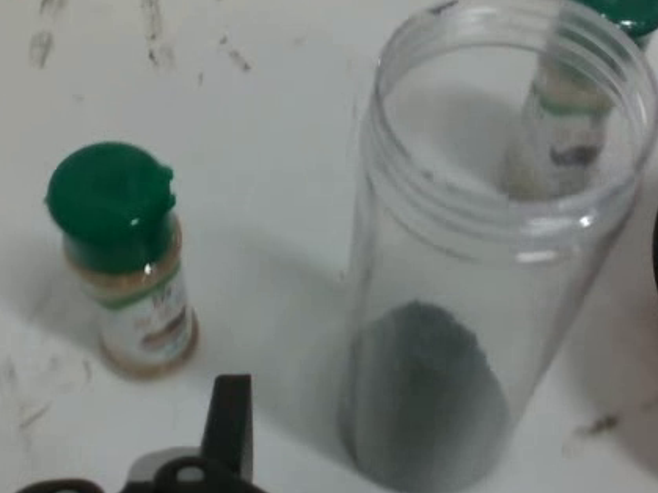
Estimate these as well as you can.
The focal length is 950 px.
[request] What's the distance from my viewpoint to the surface at (88, 193)? Roughly is fine.
[reply] 283 mm
[request] From where this photo was taken, how far away is the surface at (462, 467)? Roughly is fine.
[reply] 312 mm
[request] Estimate depth: the surface at (278, 321). Roughly is fine.
[reply] 376 mm
